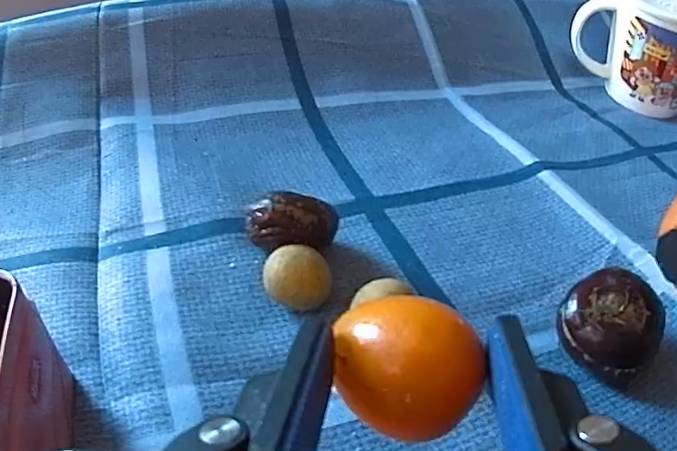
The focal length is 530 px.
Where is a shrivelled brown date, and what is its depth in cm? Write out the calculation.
Location: (291, 220)
Edge pixels: (246, 221), (339, 222)
Span in pixels = sqrt((339 - 246)^2 + (222 - 221)^2) = 93 px
Physical span ≈ 3.8 cm
Distance from the camera = focal length * physical span / span in pixels = 530 * 3.8 / 93 = 21.7 cm
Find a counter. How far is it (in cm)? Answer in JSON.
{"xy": [217, 124], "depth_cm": 29.7}
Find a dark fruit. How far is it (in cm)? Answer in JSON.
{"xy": [609, 318], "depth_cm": 17.9}
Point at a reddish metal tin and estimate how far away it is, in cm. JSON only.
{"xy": [28, 374], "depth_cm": 11.7}
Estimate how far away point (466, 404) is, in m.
0.115
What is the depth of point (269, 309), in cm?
19.8
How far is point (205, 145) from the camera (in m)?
0.281
